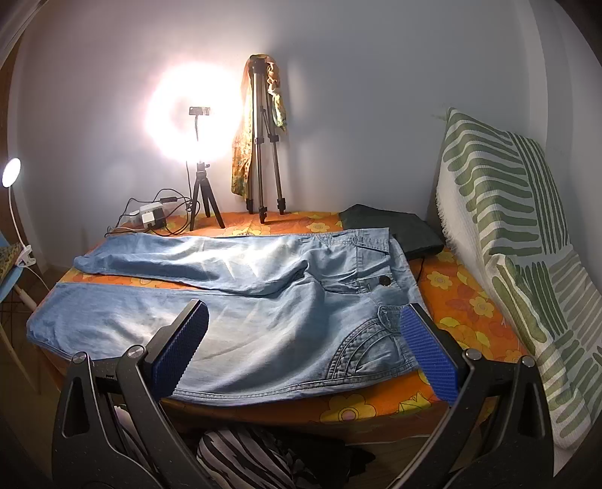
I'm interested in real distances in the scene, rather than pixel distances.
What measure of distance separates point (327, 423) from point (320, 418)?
0.011 metres

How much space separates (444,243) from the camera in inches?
24.61

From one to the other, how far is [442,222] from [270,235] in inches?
20.88

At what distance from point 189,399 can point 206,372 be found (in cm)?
5.7

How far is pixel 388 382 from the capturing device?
25.8 cm

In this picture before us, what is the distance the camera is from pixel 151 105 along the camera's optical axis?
1.802 ft

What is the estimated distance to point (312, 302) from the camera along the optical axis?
1.261ft

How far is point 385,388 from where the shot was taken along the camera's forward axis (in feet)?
0.820

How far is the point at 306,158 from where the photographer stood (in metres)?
0.705

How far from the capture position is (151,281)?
0.453 metres

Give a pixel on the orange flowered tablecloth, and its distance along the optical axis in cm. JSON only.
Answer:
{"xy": [463, 297], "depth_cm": 41.5}

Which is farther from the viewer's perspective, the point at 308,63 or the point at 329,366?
the point at 308,63

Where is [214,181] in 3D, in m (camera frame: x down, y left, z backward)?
(-0.189, 0.290, -0.716)

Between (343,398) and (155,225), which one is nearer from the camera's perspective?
(343,398)

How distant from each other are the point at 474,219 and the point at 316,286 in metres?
0.507

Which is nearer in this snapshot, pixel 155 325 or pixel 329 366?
pixel 329 366

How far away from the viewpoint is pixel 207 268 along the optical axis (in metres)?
0.491

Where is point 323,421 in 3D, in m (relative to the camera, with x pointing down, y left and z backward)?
(0.218, -0.025, -0.217)
